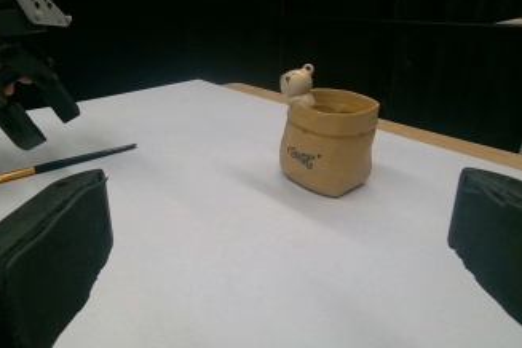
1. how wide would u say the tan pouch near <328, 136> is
76 mm
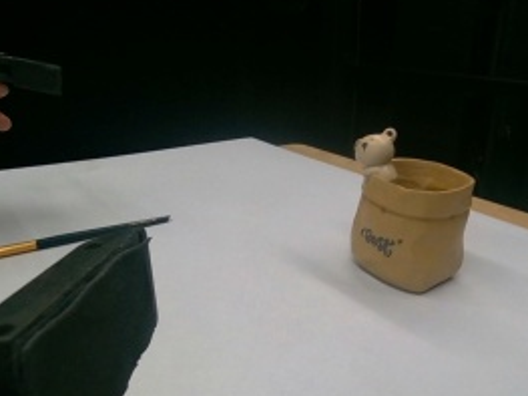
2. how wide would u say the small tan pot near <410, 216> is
76 mm
